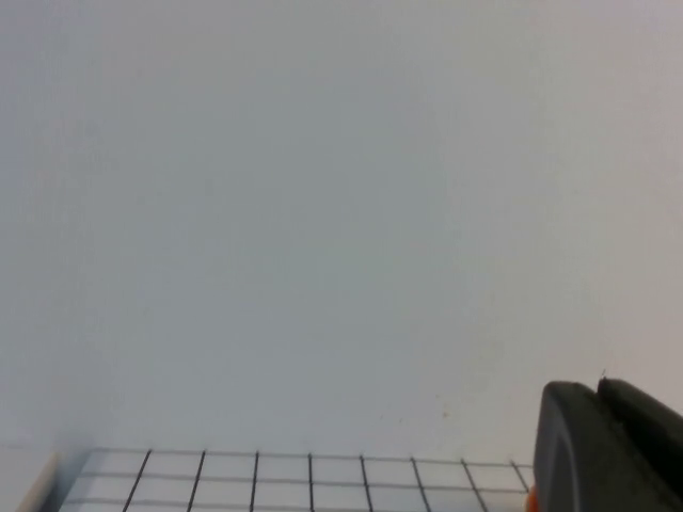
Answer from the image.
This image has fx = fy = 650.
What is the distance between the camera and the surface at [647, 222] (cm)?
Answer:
58.2 centimeters
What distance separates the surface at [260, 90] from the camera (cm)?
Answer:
51.9 centimeters
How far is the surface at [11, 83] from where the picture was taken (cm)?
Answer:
50.0 centimeters
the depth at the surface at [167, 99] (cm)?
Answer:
51.4 centimeters
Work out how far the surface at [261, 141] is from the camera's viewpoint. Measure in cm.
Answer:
53.0 centimeters
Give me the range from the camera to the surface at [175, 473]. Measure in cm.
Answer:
57.0 centimeters
